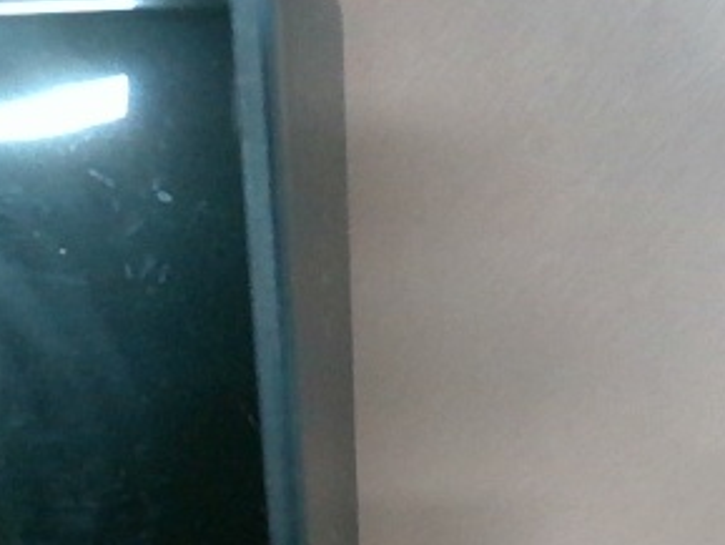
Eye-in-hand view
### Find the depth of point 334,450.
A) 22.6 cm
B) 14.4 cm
B) 14.4 cm

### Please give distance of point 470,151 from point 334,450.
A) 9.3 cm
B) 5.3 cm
A) 9.3 cm

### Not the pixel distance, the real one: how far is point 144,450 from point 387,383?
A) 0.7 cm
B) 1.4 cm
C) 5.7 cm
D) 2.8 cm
C) 5.7 cm

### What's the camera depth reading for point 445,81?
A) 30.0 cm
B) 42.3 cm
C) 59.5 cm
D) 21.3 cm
D) 21.3 cm

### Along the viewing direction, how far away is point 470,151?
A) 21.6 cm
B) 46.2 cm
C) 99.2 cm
A) 21.6 cm

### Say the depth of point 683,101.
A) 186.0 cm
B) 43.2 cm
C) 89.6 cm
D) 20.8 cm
D) 20.8 cm

